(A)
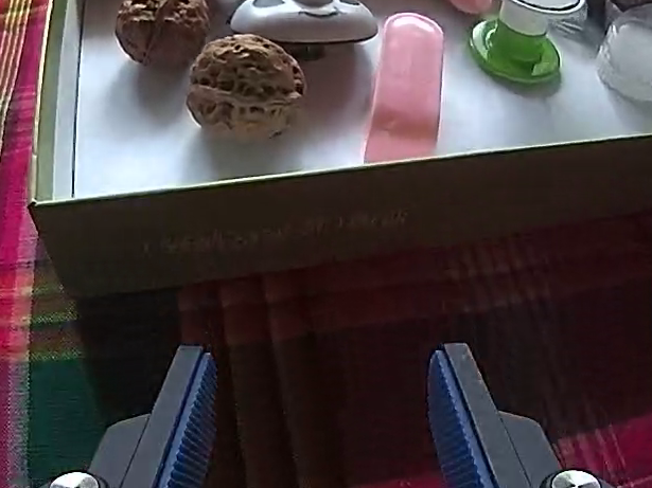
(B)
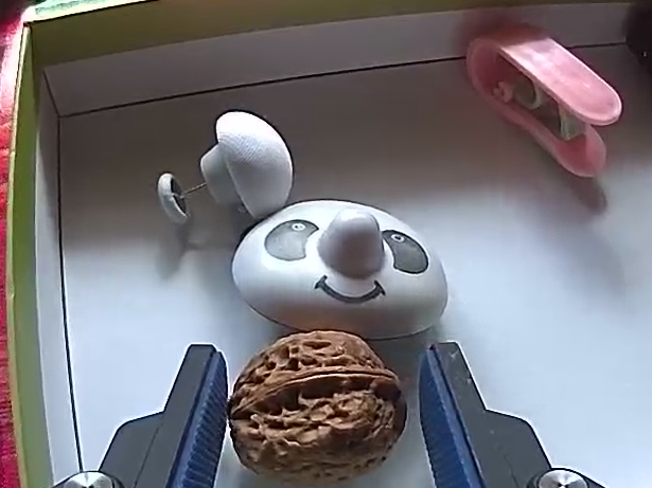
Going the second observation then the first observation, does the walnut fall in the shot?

no

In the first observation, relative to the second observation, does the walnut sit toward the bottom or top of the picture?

top

